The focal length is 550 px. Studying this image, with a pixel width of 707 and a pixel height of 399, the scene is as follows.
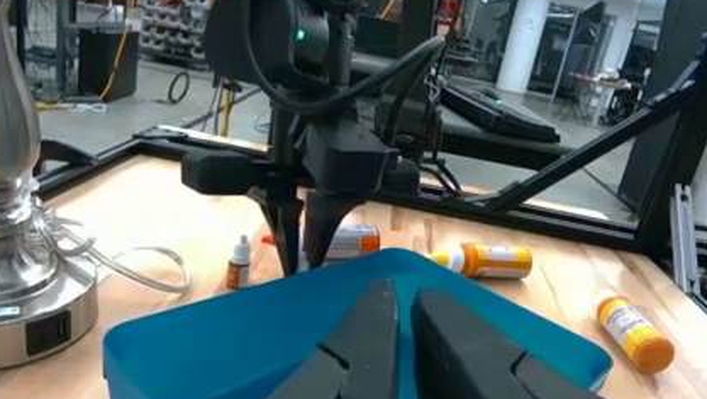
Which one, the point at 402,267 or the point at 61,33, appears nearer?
the point at 402,267

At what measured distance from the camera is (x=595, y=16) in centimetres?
432.5

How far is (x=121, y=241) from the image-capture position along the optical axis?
1.931 ft

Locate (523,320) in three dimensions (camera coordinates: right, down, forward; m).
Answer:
(0.122, 0.087, 0.391)

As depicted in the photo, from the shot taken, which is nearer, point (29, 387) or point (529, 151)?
point (29, 387)

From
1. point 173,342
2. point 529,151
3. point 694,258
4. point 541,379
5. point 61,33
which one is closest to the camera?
point 541,379

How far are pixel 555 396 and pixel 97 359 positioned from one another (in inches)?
15.97

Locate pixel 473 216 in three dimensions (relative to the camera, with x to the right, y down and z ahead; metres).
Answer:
(0.196, 0.028, 0.892)

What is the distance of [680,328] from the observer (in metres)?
0.633

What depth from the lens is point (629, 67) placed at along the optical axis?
433.9cm

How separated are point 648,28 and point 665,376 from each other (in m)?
4.450

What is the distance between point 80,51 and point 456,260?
4.096 m

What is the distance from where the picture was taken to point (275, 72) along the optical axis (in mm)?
351

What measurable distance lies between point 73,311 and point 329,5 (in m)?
0.285

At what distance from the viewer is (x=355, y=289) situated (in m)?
0.421

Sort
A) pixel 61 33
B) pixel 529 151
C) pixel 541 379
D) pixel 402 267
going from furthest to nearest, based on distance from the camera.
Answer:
pixel 61 33
pixel 529 151
pixel 402 267
pixel 541 379

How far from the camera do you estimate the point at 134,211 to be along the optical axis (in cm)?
66.1

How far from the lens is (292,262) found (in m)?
0.451

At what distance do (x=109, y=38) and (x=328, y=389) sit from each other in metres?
4.502

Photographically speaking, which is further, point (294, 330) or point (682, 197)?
point (682, 197)

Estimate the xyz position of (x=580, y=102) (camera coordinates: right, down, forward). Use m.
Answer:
(1.794, -0.761, 4.308)

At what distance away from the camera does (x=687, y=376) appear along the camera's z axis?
534mm

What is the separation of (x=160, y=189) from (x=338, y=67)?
44.1 centimetres
